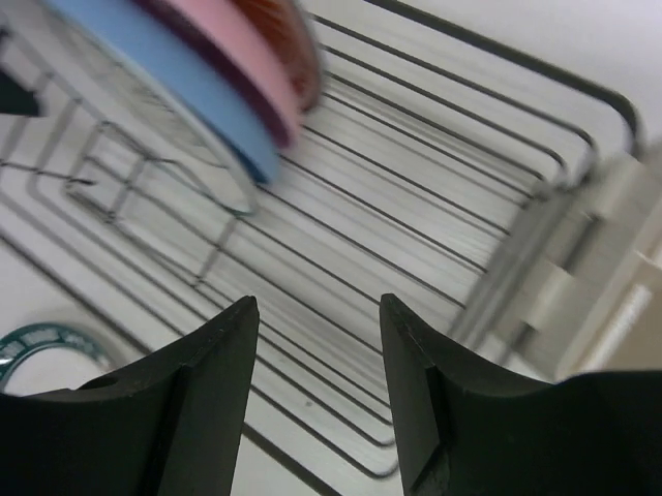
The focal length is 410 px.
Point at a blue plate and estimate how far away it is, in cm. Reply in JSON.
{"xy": [118, 23], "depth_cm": 18.2}
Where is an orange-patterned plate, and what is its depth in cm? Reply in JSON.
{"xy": [279, 20], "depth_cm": 23.1}
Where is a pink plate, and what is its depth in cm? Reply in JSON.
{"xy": [212, 26], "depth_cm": 19.7}
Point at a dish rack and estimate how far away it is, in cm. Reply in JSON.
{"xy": [440, 185], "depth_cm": 31.9}
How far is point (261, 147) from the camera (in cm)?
25.2
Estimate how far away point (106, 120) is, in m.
0.395
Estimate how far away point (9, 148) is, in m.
0.422
